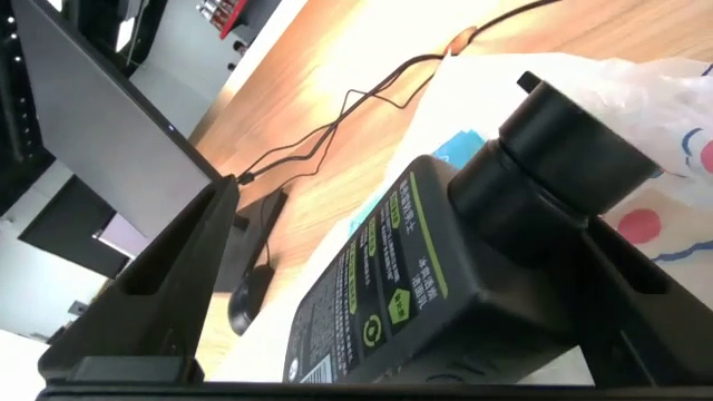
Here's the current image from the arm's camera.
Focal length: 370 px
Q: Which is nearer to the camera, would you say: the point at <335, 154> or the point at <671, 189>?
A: The point at <671, 189>.
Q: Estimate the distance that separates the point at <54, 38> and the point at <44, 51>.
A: About 4.7 cm.
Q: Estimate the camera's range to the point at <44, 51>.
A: About 39.1 cm.
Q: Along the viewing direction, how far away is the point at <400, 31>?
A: About 43.6 cm.
